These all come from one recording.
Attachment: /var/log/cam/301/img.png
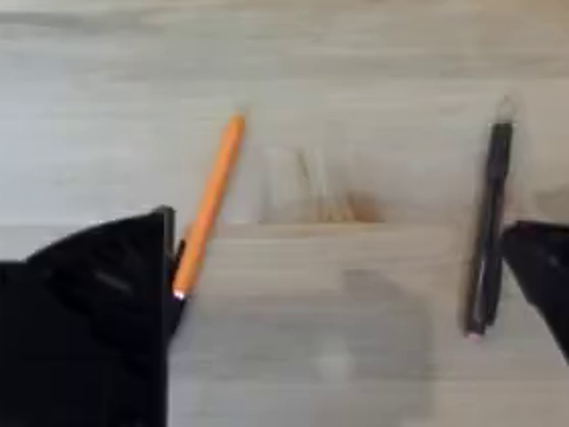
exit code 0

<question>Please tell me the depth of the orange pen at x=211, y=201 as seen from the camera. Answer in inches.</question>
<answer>Roughly 17.3 in from the viewpoint.</answer>
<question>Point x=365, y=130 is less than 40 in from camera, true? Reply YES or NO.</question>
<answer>YES</answer>
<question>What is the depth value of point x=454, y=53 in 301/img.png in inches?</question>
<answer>Roughly 19.2 in from the viewpoint.</answer>
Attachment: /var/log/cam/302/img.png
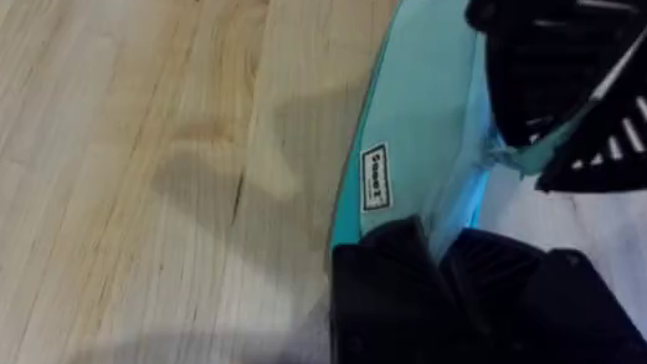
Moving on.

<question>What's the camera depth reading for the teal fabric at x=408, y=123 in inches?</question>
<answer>Its depth is about 7.8 in.</answer>
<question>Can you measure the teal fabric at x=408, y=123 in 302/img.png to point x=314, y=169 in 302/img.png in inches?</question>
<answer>3.7 in or so.</answer>
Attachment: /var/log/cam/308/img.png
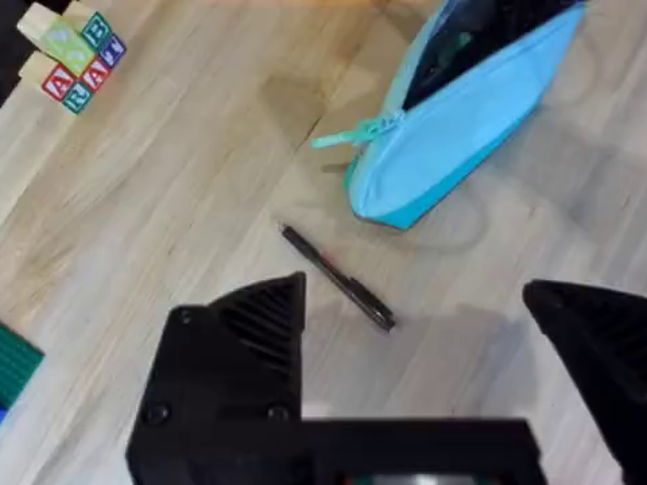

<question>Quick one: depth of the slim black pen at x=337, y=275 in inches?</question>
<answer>The slim black pen at x=337, y=275 sits about 16.8 in away.</answer>
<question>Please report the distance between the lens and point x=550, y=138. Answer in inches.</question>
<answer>I'd say 17.6 in.</answer>
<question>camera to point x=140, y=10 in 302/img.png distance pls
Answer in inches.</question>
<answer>That's 12.5 in.</answer>
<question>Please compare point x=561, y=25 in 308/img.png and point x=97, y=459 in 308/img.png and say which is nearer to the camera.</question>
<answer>I'd say point x=561, y=25 in 308/img.png.</answer>
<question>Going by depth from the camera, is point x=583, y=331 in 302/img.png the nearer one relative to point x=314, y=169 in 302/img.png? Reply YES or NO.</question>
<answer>YES</answer>
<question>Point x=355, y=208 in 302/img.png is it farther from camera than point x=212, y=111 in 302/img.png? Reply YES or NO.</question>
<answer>NO</answer>
